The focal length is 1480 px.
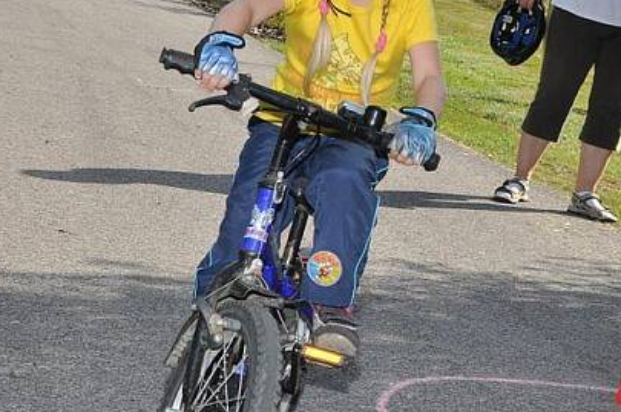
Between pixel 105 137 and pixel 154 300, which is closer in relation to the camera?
pixel 154 300

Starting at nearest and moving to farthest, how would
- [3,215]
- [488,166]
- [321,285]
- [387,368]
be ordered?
[321,285], [387,368], [3,215], [488,166]

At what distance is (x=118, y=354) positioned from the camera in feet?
17.0

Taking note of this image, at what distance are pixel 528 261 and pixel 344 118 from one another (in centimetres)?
398

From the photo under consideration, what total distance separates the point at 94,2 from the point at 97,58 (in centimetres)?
570

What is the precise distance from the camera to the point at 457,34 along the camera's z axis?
76.0ft

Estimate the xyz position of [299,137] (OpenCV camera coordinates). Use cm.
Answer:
(-3, -19, 404)

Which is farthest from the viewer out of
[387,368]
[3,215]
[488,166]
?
[488,166]

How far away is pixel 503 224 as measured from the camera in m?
8.58

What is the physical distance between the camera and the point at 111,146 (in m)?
9.13

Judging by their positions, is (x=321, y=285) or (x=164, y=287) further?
(x=164, y=287)

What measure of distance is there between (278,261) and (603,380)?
2.03m

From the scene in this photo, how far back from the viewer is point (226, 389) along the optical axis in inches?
146

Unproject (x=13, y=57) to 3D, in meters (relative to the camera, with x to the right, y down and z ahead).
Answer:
(-2.46, -1.23, 12.37)

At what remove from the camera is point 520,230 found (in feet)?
27.8

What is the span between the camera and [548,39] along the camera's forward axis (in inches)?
352

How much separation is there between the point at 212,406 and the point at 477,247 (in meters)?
4.23

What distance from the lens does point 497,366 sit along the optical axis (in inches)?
224

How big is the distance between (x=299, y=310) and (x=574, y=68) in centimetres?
495

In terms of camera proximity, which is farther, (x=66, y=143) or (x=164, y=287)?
(x=66, y=143)

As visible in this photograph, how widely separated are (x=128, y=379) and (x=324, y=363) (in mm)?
1067

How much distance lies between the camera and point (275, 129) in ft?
14.8

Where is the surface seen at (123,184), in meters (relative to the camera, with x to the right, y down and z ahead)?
(-1.02, -0.12, 8.08)
